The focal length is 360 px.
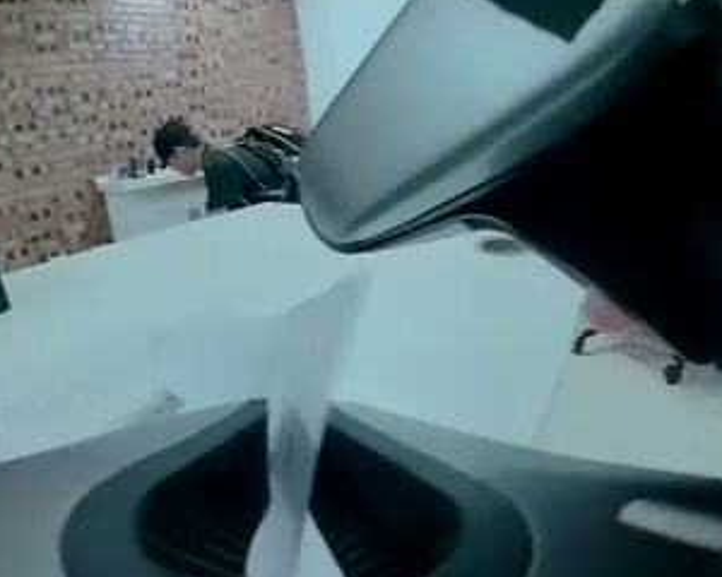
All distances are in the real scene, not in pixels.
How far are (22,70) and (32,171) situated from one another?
0.550 meters

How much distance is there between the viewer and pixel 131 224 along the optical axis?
154.3cm

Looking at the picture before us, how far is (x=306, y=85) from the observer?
2.692 metres

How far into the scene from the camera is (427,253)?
1.298 feet

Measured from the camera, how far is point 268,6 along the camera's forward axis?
2.202m

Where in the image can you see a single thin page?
[299,433]

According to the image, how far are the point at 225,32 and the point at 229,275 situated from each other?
8.234ft

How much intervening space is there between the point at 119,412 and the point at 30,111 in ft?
6.807

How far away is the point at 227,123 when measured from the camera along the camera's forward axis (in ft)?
7.270

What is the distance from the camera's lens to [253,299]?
12.47 inches

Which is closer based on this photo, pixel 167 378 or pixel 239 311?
pixel 167 378

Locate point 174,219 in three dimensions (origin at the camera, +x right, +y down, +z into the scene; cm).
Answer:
(-96.2, -34.2, 168.0)

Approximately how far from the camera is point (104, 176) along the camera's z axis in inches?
64.91

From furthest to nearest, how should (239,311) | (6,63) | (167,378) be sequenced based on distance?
(6,63)
(239,311)
(167,378)

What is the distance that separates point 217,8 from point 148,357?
269.4cm

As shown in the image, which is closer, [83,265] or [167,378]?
[167,378]

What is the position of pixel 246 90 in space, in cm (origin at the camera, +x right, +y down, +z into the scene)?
(-79.7, -144.1, 226.9)

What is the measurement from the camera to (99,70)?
1.435m
